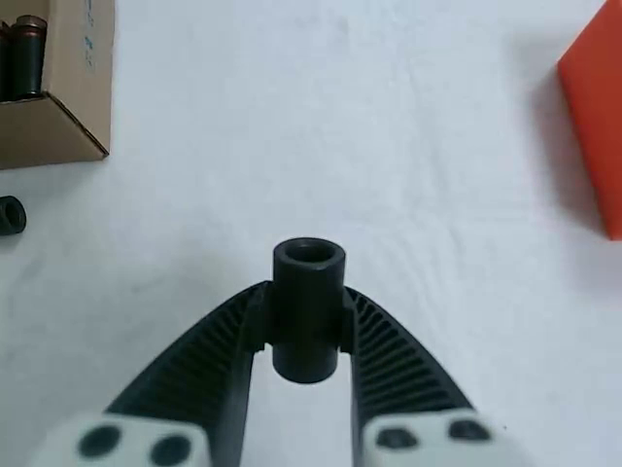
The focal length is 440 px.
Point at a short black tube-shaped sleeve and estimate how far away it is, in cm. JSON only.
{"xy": [308, 268], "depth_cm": 11.9}
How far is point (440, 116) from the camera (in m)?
0.222
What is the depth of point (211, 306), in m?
0.195
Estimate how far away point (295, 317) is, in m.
0.124
